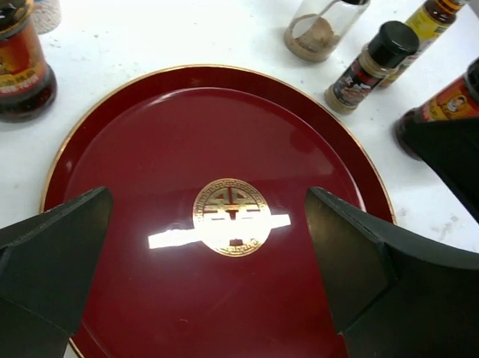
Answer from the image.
### What distance along the pointing axis separates the jaws from the slim amber bottle near (435, 16)? In centimeters, please. Just the number.
24.5

### What distance lies between the small black-capped spice jar near (395, 43) and the tips of the gripper? In centimeters, please. Just the number.
25.2

### How much reach is still needed along the approach axis to get level with the dark red round tray near (207, 153)? In centimeters, please. Just the number.
12.2

